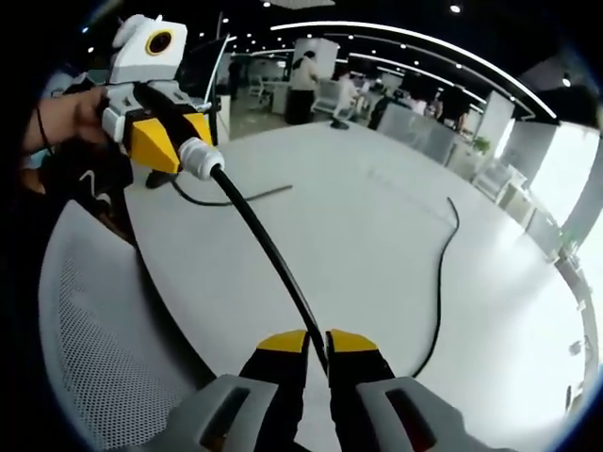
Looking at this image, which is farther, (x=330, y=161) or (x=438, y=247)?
(x=330, y=161)

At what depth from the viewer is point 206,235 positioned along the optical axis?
307mm

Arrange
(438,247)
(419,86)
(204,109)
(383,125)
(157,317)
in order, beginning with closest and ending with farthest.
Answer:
(157,317)
(438,247)
(204,109)
(383,125)
(419,86)

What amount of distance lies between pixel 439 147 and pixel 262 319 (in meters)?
1.156

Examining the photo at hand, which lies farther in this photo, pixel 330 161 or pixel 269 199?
pixel 330 161

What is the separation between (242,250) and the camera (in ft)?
0.983

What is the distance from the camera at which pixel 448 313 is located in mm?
265

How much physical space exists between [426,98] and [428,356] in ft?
11.195

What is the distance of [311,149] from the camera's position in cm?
62.8

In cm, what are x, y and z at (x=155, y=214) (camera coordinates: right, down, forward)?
(-32.0, -4.1, 32.0)

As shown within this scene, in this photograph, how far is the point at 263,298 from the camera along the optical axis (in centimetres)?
25.1

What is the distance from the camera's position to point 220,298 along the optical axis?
0.779 ft

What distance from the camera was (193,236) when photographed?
30.1 cm

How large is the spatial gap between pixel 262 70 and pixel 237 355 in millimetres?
5799

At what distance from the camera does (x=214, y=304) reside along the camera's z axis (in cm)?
22.9

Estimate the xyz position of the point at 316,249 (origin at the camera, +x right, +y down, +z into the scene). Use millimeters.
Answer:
(9, 24, 326)

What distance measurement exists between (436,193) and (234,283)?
661 mm

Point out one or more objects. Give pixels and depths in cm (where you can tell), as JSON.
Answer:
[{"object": "cable", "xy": [265, 240]}, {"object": "gland", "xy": [196, 156], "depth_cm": 9.8}]
